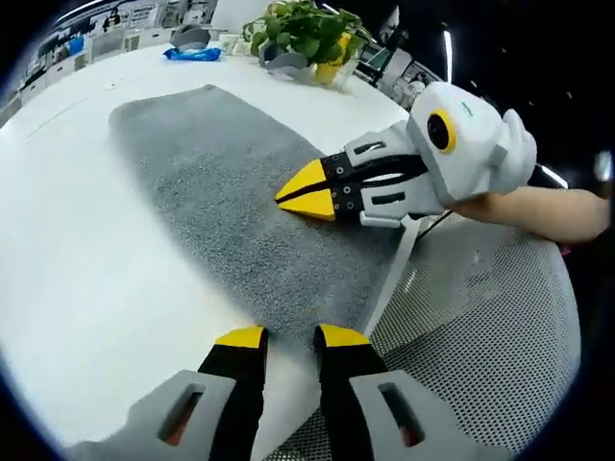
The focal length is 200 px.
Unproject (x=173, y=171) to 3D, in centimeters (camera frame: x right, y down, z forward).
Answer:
(-11.3, -5.5, 14.9)

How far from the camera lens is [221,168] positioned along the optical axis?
0.557 feet

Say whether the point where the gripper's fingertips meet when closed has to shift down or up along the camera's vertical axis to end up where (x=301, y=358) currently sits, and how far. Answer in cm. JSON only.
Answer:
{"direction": "down", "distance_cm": 3.4}

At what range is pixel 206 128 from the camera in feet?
0.63

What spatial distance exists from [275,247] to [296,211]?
0.04 m

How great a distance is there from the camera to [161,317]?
9.7 cm

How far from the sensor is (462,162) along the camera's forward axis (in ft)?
0.28

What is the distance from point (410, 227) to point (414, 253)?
41 mm

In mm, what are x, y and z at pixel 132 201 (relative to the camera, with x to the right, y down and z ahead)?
(-137, -27, 122)

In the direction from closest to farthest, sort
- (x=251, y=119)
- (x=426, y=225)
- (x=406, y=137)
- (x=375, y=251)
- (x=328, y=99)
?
(x=406, y=137) < (x=375, y=251) < (x=251, y=119) < (x=426, y=225) < (x=328, y=99)

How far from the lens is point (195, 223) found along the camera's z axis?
5.39 inches

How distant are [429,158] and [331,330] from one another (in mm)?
133

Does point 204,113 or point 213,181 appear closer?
point 213,181

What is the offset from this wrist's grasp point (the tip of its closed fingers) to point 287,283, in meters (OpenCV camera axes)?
(-0.006, -0.015, 0.018)

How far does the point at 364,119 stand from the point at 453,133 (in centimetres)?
46.7

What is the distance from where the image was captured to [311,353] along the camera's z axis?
0.405ft

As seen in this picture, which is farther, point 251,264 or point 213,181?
point 213,181

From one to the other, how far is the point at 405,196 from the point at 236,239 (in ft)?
0.43

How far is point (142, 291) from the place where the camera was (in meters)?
0.10

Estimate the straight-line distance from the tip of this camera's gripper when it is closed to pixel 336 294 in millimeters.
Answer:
43

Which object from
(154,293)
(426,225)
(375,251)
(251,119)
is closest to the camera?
(154,293)

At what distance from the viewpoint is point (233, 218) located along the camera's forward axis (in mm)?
151

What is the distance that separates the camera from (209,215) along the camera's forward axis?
0.14 metres

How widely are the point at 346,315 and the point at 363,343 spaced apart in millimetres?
63

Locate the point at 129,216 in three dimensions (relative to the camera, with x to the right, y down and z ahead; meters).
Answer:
(-0.133, -0.013, 0.116)

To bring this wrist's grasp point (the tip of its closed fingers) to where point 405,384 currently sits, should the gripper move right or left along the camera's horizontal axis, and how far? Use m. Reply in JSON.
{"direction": "right", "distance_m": 0.039}

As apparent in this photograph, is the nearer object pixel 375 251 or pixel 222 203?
pixel 222 203
